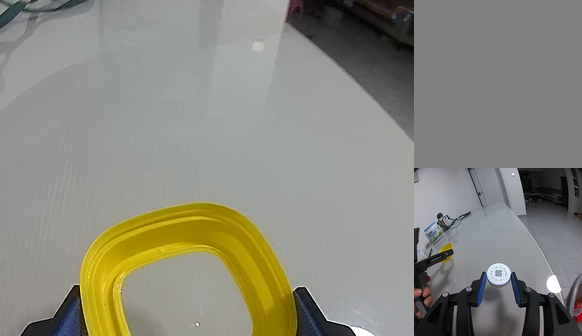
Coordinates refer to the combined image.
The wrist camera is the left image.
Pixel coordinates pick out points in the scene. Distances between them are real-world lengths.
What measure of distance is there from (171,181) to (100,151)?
66 millimetres

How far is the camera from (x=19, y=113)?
293mm

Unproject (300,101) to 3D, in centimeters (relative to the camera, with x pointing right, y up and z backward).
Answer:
(10.7, 7.7, -36.8)

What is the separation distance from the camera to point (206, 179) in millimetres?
250

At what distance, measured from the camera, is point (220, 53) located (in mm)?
446

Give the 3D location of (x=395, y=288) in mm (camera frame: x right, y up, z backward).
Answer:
(130, -78, -191)

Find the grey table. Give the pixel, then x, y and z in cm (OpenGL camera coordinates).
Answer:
[134, 113], at (-6.7, 5.2, -30.8)

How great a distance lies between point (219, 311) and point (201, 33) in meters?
0.447

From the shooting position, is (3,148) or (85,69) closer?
(3,148)

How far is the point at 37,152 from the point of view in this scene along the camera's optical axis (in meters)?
0.252

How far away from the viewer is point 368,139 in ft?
1.083

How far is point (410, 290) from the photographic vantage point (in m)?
0.191

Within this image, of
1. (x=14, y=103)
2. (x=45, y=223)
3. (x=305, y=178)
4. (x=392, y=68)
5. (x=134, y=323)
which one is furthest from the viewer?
(x=392, y=68)

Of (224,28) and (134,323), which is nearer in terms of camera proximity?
(134,323)

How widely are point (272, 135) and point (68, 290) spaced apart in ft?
0.718

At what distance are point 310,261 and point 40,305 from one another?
16.5cm

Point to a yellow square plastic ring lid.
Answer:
(189, 246)

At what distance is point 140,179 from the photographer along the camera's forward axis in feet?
0.788

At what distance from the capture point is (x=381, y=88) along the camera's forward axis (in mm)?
2478
